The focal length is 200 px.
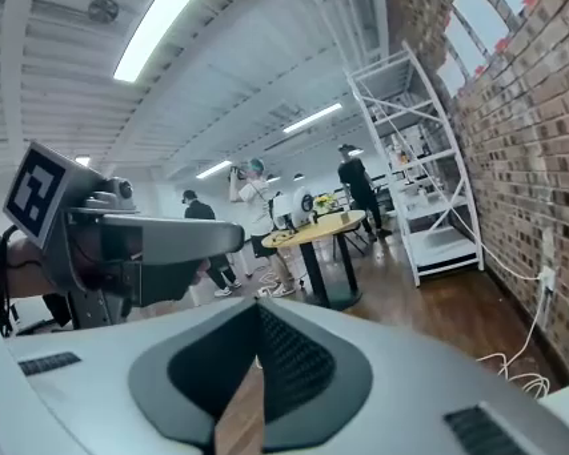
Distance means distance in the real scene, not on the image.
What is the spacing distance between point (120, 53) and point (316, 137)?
12.331 feet

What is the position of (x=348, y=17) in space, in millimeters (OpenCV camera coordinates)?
(676, -1911, 1245)

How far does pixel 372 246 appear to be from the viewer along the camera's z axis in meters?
2.780

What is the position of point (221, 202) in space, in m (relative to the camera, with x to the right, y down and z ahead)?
(-1.439, -0.548, 4.443)

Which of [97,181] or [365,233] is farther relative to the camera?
[365,233]

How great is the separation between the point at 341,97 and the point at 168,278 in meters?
4.599

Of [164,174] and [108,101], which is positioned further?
[164,174]

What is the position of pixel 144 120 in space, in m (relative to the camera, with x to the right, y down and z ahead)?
(-2.063, -1.536, 2.264)

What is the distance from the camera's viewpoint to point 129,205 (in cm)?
15.3

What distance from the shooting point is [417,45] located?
986 millimetres

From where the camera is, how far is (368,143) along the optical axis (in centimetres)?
396.7

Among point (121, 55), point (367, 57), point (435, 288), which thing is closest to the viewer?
point (121, 55)

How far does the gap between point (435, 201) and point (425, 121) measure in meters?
0.927

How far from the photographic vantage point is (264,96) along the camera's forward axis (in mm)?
2734

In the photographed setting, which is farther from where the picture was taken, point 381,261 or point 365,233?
point 365,233

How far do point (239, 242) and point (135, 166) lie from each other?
4.879 meters

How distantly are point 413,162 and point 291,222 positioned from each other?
1.094 m

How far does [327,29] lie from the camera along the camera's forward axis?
1758 mm

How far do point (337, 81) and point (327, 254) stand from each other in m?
2.975

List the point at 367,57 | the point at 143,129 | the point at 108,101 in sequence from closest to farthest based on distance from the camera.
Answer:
the point at 108,101 → the point at 367,57 → the point at 143,129

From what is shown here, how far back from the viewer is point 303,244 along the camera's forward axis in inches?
63.82

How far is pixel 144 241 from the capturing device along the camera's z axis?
0.111m

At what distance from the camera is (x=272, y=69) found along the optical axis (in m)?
2.310
